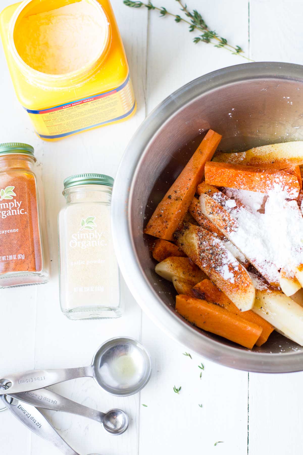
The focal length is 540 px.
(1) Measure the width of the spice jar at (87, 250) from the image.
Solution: 1.6 inches
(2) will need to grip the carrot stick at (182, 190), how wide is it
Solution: 0.7 inches
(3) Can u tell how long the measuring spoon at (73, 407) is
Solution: 3.7 inches
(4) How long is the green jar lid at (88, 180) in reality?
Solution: 1.5 inches
